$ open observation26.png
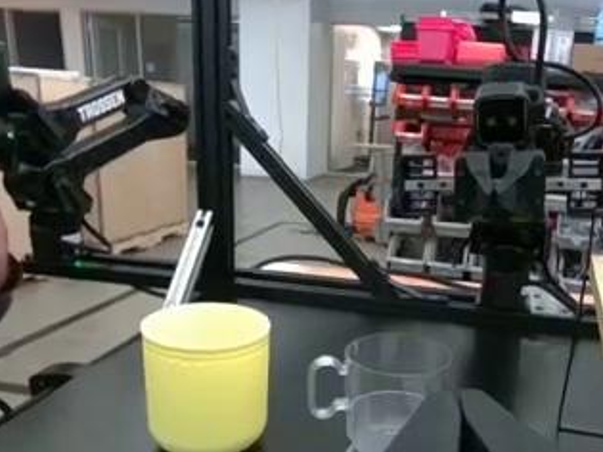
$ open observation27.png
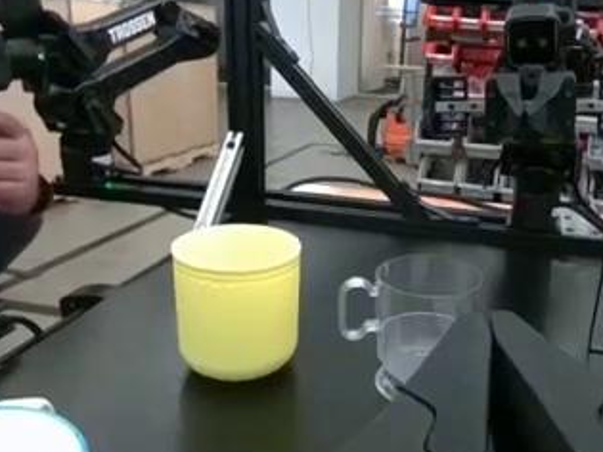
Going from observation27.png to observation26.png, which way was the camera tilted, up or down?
up
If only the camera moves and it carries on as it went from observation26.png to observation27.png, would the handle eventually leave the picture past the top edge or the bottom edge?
the top edge
